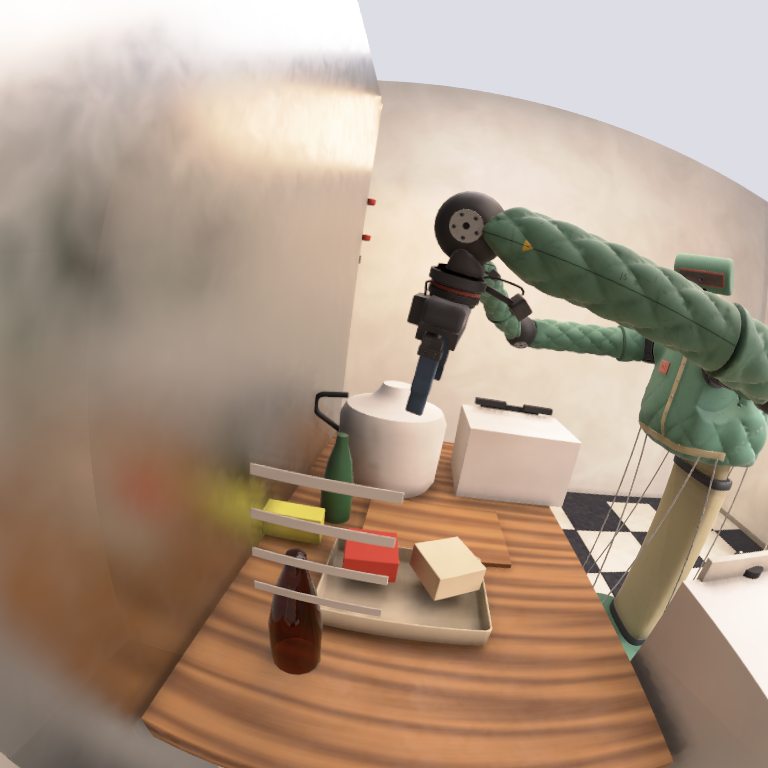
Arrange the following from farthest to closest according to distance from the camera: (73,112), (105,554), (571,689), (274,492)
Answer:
(274,492) → (571,689) → (105,554) → (73,112)

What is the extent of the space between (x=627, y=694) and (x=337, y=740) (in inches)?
16.87

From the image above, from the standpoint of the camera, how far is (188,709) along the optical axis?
0.968 ft

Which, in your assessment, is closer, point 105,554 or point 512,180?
point 105,554

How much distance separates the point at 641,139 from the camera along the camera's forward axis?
7.283 ft

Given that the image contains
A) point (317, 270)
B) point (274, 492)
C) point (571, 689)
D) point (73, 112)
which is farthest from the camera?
point (317, 270)

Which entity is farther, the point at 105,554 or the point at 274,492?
the point at 274,492

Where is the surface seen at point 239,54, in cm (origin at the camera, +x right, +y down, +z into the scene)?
(-17.6, -40.1, 31.1)

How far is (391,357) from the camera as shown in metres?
2.845

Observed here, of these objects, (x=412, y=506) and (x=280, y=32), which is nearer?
(x=280, y=32)

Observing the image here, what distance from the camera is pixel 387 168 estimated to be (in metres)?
2.550

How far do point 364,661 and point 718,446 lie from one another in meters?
1.116

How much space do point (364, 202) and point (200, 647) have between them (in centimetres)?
132.7

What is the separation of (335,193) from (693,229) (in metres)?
3.299

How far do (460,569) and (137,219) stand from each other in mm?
630

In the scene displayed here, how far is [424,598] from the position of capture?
579 millimetres

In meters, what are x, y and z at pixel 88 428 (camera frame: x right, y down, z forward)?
(-0.248, 0.037, 0.248)

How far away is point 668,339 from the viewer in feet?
1.099

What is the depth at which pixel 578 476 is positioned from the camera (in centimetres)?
287.7

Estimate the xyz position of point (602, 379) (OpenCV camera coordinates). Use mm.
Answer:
(1761, -36, 2695)

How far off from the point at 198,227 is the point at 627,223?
3189 millimetres

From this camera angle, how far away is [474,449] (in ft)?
3.120

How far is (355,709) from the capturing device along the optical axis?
353 mm
